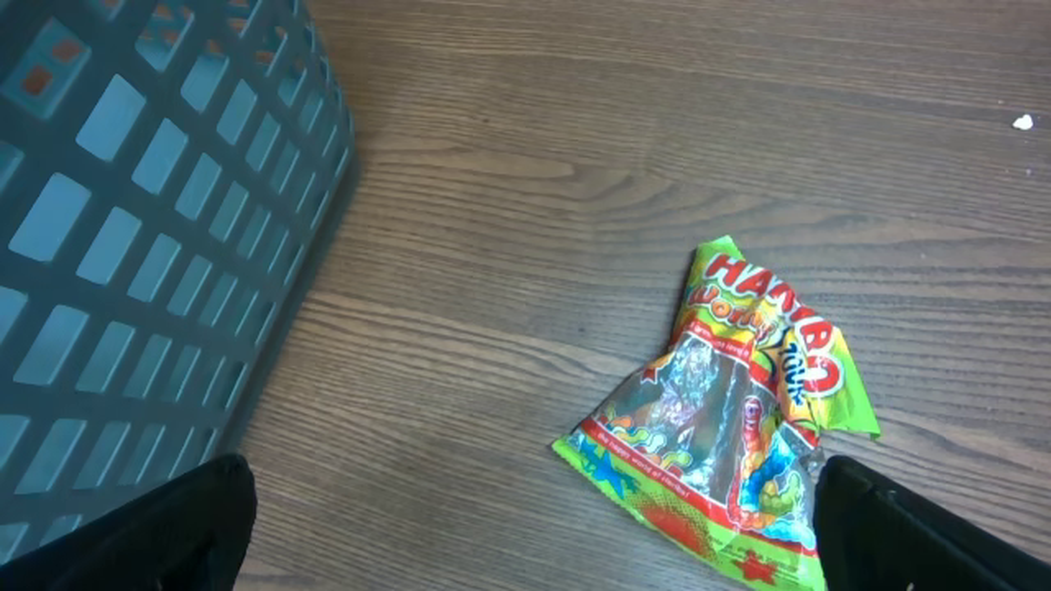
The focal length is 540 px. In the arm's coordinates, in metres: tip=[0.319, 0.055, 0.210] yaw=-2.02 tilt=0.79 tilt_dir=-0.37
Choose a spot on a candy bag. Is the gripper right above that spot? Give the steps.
Candy bag: pixel (695, 445)
Where the gripper would land: (555, 484)
Error right in the image ≈ 0.071 m
Error up in the image ≈ 0.020 m
Image right, in the arm's axes = (cos(yaw), sin(yaw)) = (cos(-2.02), sin(-2.02)) = (-0.434, -0.901)
Image up, in the arm's axes = (-sin(yaw), cos(yaw)) = (0.901, -0.434)
Move = error right * image right + error up * image up = 0.071 * (-0.434, -0.901) + 0.020 * (0.901, -0.434) = (-0.013, -0.073) m
New position = tip + move = (0.319, 0.055) + (-0.013, -0.073) = (0.306, -0.018) m
Distance to move = sqrt((-0.013)^2 + (-0.073)^2) = 0.074 m
Lined up (within 0.02 m)? 0.074 >= 0.02, so no
